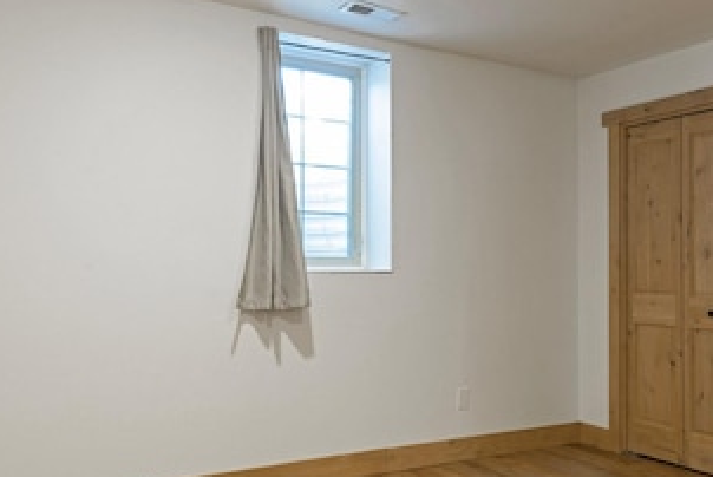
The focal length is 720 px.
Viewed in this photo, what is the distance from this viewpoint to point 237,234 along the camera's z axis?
3.57 metres

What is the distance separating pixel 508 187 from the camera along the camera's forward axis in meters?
4.49

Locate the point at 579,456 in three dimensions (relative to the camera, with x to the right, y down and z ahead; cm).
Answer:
(137, 133, 434)

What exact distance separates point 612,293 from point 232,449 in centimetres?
251

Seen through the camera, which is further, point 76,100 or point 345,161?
point 345,161

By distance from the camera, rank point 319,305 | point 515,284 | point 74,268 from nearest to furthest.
1. point 74,268
2. point 319,305
3. point 515,284

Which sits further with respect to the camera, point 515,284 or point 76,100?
point 515,284

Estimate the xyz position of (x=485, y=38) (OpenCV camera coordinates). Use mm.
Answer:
(728, -1117, 3997)

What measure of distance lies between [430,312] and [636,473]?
1443mm

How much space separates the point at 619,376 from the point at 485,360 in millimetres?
866

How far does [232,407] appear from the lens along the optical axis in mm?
3533

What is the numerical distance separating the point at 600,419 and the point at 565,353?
47 cm

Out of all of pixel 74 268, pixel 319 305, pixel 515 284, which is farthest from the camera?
pixel 515 284

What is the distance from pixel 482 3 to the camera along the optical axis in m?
3.44

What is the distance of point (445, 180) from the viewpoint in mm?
4262

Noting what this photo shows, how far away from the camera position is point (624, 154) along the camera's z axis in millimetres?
4456

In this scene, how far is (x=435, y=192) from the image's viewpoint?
4.23m

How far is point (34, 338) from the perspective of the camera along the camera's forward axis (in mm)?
3085

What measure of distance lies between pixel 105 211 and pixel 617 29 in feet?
9.02

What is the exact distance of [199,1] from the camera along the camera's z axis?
350 cm

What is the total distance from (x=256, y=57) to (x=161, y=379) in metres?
1.63

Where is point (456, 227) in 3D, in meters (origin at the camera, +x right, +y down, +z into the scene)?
(0.61, -0.06, 4.30)
